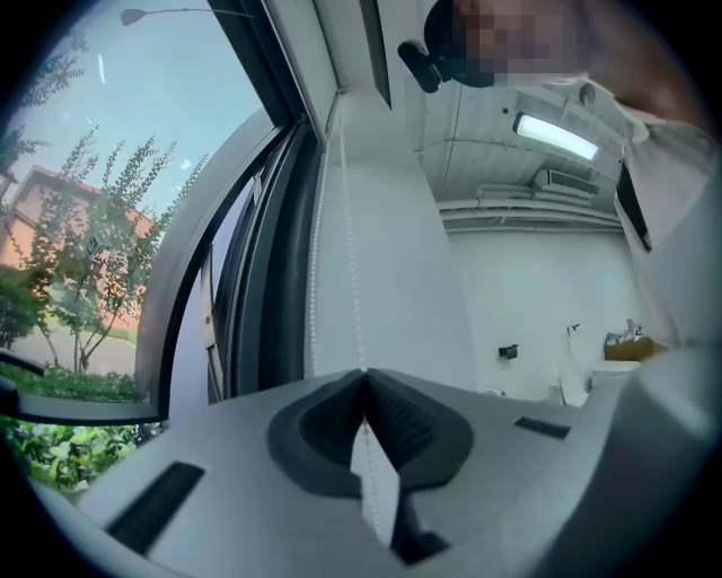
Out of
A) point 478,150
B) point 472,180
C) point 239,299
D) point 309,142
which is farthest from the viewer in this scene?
point 472,180

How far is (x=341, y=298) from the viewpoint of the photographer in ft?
0.80

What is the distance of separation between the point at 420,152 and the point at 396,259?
175.0cm

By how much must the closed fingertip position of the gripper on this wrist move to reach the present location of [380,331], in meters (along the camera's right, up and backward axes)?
(0.017, -0.004, -0.108)

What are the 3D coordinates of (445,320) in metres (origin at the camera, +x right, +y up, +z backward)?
(0.107, -0.042, -0.205)

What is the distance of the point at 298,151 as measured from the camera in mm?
319

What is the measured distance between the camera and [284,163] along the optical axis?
266 millimetres

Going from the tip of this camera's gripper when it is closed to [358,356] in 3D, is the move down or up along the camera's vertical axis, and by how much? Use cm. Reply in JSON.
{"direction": "down", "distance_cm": 3.7}

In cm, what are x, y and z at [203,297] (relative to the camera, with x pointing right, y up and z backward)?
(-25.1, -1.6, -21.2)

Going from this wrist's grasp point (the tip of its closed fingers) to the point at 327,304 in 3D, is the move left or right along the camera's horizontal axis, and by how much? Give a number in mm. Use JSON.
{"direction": "left", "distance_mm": 58}

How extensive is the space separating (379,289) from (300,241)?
143mm

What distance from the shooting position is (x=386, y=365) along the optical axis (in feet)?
0.66

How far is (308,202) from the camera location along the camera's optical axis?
0.29m

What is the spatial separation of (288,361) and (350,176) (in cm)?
36.4

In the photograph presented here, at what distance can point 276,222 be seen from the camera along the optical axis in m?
0.26

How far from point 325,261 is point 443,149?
73.17 inches

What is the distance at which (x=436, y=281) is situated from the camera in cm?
22.3

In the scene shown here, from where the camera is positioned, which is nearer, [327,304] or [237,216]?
[327,304]

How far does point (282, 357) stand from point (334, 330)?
77 mm

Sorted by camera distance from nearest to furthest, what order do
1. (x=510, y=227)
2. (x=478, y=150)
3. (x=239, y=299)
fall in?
1. (x=239, y=299)
2. (x=478, y=150)
3. (x=510, y=227)

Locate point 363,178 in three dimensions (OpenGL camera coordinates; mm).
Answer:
(4, 225, -317)

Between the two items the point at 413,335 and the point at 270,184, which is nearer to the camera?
the point at 413,335

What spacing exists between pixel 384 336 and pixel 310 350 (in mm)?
104

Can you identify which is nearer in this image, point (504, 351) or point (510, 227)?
point (504, 351)

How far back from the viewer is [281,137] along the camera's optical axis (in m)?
0.32

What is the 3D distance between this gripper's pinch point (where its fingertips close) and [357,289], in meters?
0.14

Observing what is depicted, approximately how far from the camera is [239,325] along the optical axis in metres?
0.17
